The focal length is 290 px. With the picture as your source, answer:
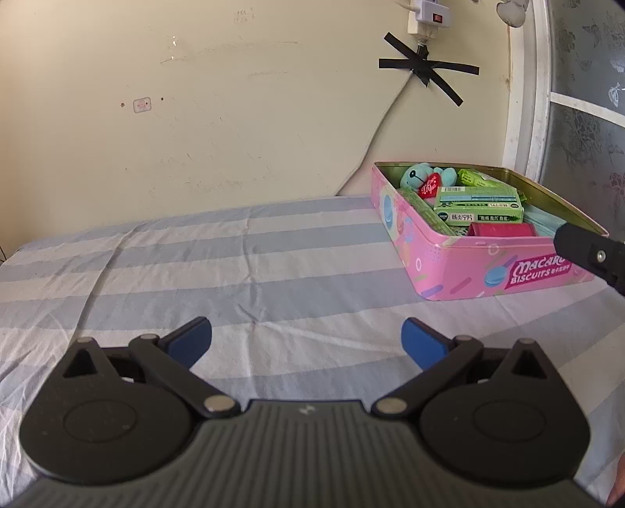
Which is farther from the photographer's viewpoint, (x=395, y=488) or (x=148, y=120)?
(x=148, y=120)

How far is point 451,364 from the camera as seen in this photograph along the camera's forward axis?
0.244 feet

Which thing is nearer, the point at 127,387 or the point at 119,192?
the point at 127,387

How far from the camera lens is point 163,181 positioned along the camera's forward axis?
47.2cm

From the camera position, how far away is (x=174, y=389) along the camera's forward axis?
0.208 ft

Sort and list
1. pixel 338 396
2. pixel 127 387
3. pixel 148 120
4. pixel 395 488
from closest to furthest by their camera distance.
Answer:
pixel 395 488, pixel 127 387, pixel 338 396, pixel 148 120

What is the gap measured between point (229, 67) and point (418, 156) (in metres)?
0.39

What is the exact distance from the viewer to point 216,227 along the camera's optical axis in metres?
0.44

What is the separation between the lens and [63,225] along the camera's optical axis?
1.532ft

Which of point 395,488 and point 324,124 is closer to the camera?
point 395,488

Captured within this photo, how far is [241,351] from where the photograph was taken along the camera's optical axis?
23.0cm

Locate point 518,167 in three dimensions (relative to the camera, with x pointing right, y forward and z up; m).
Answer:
(0.494, 0.521, 0.195)

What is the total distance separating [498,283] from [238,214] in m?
0.40

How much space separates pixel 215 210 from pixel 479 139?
573mm

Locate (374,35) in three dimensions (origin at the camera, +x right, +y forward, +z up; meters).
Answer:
(0.120, 0.392, 0.373)

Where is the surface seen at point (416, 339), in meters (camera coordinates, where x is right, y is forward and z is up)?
(0.050, 0.119, -0.039)

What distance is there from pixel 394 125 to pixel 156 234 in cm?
46.0

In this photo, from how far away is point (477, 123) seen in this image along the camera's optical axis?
1.640 feet

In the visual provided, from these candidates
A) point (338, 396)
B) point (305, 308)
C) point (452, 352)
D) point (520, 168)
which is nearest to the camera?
point (452, 352)

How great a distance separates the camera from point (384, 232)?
397mm

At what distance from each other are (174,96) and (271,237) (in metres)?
0.29

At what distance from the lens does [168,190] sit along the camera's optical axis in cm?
48.3

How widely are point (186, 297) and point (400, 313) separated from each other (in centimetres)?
21.8
